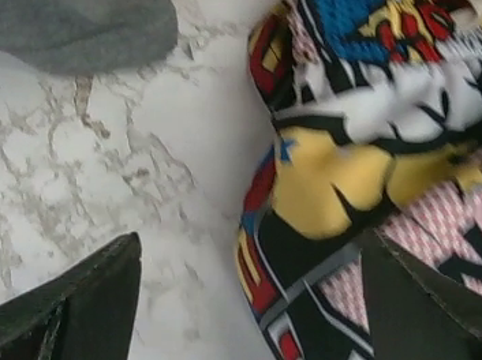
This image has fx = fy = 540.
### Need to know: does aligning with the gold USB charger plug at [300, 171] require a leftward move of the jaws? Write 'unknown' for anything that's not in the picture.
unknown

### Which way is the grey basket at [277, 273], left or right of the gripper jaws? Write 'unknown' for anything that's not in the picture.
unknown

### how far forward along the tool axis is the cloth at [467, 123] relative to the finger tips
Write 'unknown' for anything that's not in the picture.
Around 2.6 inches

